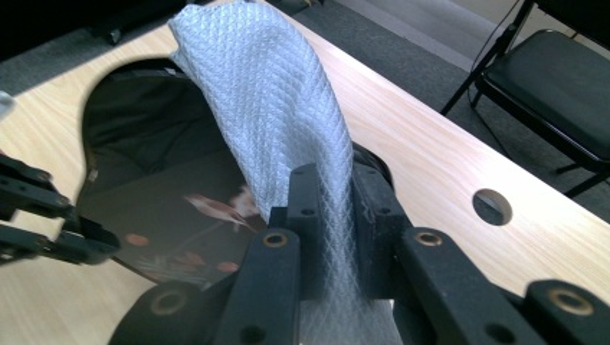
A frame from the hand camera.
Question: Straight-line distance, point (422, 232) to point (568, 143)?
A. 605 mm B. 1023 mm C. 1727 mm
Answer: B.

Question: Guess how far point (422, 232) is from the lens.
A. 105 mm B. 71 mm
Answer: B.

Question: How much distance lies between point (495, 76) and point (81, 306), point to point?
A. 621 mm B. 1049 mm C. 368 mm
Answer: B.

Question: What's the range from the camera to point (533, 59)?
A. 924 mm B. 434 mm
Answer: A.

